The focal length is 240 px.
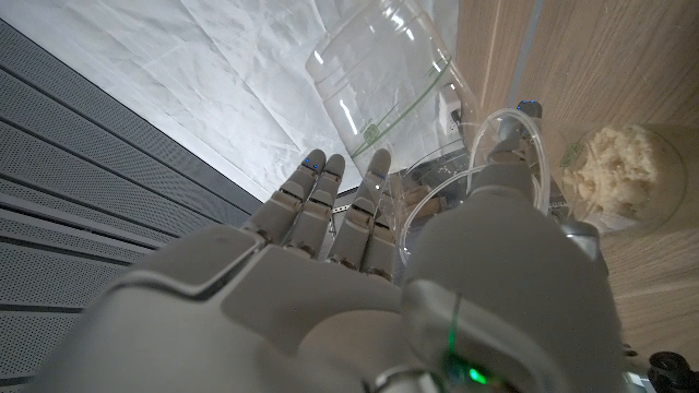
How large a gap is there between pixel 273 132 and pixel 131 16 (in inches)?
14.47

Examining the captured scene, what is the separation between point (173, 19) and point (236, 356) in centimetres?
67.3

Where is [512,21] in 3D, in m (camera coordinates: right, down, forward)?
(0.270, -0.288, 0.411)

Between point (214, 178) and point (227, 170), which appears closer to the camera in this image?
point (227, 170)

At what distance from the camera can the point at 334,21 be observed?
54.9 centimetres

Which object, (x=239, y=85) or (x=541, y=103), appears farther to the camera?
(x=239, y=85)

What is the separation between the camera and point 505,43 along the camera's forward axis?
449mm

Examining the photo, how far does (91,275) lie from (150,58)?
102.5cm

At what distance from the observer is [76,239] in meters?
1.013

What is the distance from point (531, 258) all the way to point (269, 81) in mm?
706

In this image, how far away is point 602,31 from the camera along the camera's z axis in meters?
0.270

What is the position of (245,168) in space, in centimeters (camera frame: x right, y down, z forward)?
(-38.9, -12.1, 87.2)

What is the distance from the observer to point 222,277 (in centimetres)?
6.3

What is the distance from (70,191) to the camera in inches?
40.22

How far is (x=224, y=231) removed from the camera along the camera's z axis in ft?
0.251

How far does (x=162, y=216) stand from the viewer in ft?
4.494

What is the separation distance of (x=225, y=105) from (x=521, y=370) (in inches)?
30.56

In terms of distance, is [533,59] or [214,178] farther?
[214,178]

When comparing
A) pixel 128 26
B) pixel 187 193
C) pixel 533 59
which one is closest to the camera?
pixel 533 59

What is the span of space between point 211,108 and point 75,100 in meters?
0.988

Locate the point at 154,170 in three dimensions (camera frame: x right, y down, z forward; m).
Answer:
(-1.135, -0.181, 1.384)

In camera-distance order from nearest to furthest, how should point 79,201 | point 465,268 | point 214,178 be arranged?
point 465,268 → point 79,201 → point 214,178

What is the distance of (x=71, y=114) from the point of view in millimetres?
1080
